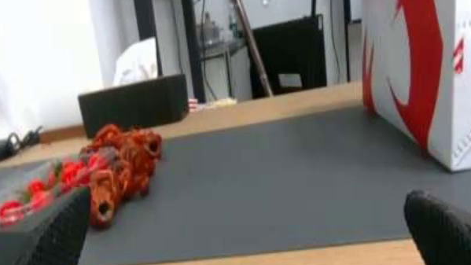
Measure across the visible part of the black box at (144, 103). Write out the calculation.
True size ≈ 23.7 cm
Edges: (82, 117), (187, 95)
Size in the image = √((187 − 82)² + (117 − 95)²) = 107 px
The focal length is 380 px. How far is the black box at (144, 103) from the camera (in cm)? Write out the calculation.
Depth = focal length × true size ÷ size in the image = 380 × 23.7 ÷ 107 = 84.2 cm
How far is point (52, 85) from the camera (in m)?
0.942
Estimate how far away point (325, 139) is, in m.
0.496
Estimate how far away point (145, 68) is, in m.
0.867
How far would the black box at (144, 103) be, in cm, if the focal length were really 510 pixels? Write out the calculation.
Depth = focal length × true size ÷ size in the image = 510 × 23.7 ÷ 107 = 113.0 cm
